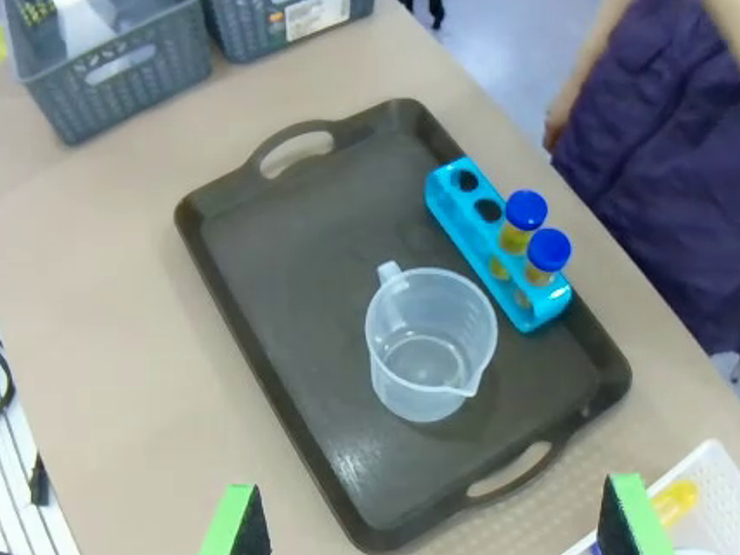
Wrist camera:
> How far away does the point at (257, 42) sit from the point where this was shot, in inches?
28.0 in
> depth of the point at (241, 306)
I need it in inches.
22.9 in
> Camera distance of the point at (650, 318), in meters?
0.573 m
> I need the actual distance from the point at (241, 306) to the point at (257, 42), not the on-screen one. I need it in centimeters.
33.2 cm
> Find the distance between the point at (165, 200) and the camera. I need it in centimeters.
64.6 cm
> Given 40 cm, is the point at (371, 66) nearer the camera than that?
no
